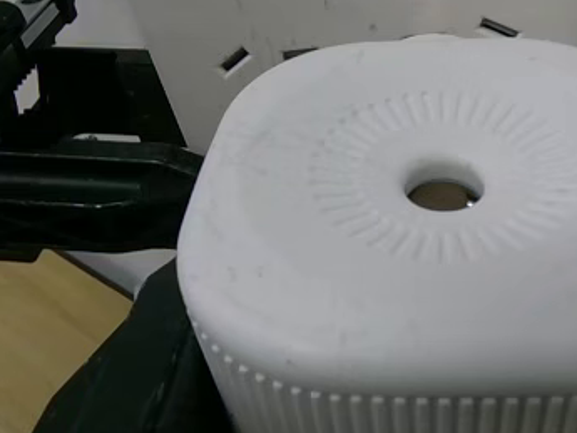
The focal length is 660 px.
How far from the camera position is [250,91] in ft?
0.283

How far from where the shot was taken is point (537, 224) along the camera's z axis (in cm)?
6.3

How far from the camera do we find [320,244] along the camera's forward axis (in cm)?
6.5

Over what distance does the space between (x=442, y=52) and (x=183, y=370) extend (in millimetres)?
51

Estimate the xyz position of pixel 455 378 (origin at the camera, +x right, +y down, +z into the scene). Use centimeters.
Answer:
(1.4, 1.4, 5.6)

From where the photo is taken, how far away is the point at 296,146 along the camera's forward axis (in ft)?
0.248

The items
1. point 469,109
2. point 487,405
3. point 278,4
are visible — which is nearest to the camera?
point 487,405

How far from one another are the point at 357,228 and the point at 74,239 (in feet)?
0.286

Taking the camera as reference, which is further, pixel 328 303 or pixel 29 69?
pixel 29 69

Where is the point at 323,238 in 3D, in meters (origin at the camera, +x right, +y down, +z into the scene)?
(0.004, 0.002, 0.066)

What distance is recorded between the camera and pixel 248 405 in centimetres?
6.6

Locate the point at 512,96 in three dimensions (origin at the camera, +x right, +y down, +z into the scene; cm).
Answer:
(2.8, -1.5, 7.8)

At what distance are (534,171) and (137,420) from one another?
48mm

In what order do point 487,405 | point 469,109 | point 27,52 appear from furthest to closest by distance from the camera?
1. point 27,52
2. point 469,109
3. point 487,405

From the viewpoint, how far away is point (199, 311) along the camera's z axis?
0.064 meters

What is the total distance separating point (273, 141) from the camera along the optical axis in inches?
3.00

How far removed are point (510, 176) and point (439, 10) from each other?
4.7 cm

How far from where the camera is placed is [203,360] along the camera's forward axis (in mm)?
73

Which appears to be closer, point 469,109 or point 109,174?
point 469,109

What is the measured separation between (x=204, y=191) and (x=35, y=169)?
0.076m

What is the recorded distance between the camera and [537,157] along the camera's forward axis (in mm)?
70

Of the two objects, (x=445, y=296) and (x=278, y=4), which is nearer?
(x=445, y=296)

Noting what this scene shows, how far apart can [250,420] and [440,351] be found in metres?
0.022
